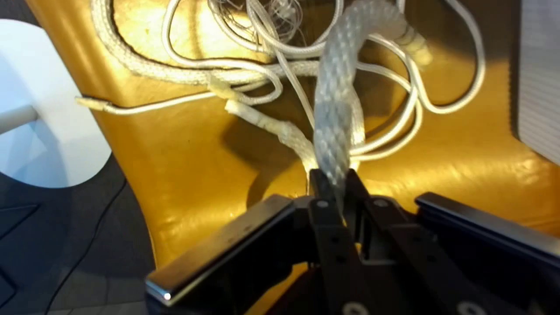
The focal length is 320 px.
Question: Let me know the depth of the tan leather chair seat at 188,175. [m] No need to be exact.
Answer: about 0.33 m

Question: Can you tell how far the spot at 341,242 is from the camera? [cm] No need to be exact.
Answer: about 10 cm

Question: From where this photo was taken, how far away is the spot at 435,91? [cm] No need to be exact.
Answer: about 28 cm

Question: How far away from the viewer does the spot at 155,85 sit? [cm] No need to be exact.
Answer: about 29 cm

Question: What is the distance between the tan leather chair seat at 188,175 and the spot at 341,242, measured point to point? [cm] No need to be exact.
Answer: about 26 cm

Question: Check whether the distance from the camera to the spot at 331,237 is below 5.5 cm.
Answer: no

